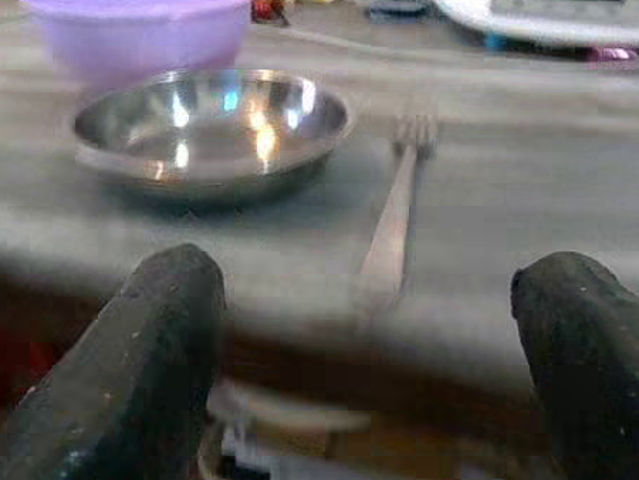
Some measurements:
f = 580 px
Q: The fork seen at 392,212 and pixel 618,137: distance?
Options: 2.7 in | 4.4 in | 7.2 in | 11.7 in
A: 7.2 in
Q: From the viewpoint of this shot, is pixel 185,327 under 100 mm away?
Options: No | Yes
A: Yes
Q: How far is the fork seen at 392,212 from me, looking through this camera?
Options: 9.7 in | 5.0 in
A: 9.7 in
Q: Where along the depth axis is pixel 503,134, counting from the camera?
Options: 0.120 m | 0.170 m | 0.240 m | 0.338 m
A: 0.338 m
